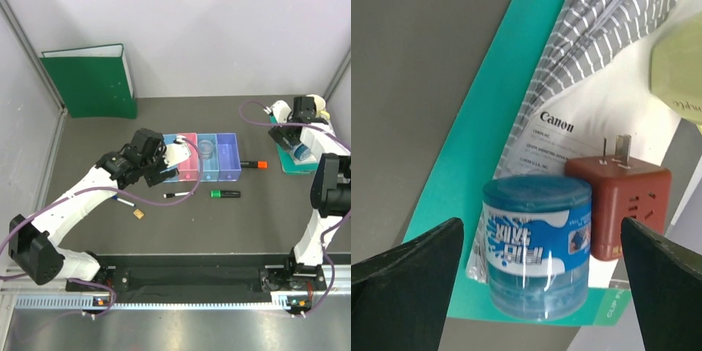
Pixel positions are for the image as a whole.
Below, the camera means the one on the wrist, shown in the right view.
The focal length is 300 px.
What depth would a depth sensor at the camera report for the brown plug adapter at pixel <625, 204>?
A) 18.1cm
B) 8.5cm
A)

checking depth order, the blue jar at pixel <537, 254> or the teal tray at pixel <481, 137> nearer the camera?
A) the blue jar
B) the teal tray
A)

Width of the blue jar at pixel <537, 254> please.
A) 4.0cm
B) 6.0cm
B)

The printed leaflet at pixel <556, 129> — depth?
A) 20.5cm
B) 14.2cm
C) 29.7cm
A)

